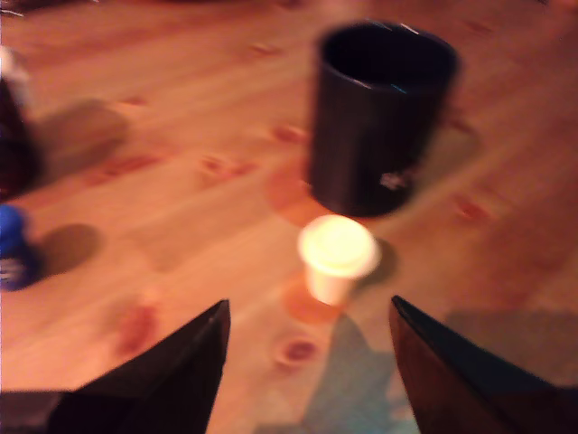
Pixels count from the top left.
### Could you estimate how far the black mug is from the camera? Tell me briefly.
Somewhere near 220 millimeters.

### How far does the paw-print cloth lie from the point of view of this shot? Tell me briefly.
I can't answer that: there isn't a paw-print cloth in the photo.

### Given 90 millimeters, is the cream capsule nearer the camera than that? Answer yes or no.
no

